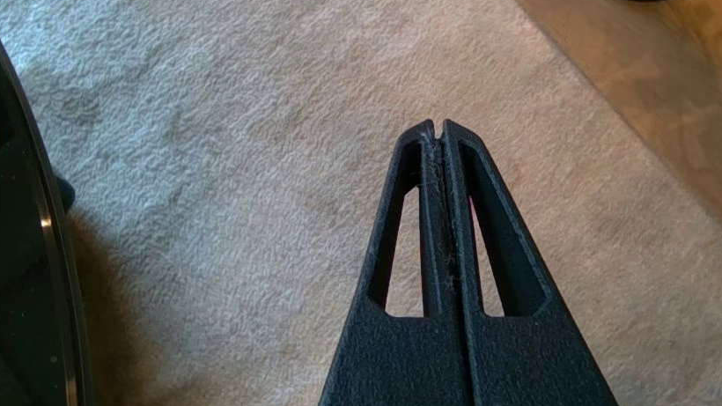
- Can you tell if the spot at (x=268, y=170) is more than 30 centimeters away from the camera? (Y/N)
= Y
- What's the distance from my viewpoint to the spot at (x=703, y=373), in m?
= 0.648
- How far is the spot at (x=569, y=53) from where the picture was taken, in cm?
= 70.2
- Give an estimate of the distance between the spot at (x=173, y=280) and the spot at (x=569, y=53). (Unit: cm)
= 55.3
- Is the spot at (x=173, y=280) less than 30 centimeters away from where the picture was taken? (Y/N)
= N
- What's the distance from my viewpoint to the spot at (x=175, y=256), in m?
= 0.689
